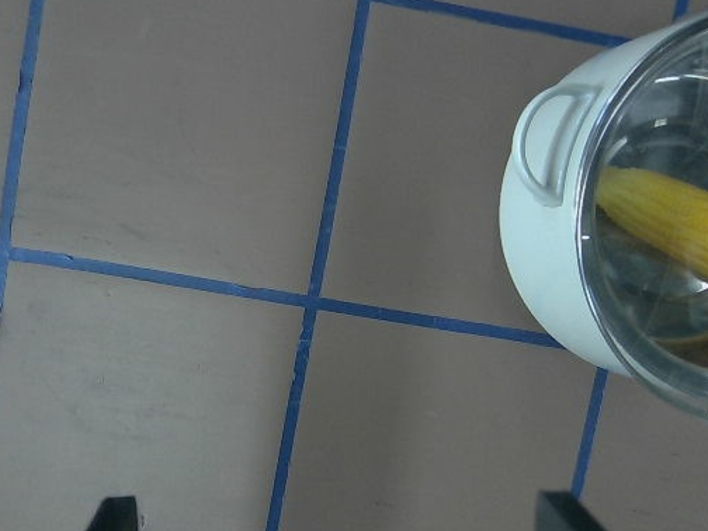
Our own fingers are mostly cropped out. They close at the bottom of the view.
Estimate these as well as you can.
gripper to the yellow corn: go left or go right? Answer in JSON.
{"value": "right"}
Is the pot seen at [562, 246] leftwards compared to the claw? Answer in JSON.
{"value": false}
Please tell me if, in the camera image, the end effector must shift up or down to be aimed at the pot. Answer in JSON.
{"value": "up"}
How much does the wrist need to advance for the fingertips to be even with the yellow corn? (in cm) Roughly is fine. Answer in JSON.
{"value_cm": 27}
What forward advance puts the fingertips level with the pot? (in cm) Roughly is fine. Answer in JSON.
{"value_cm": 24}
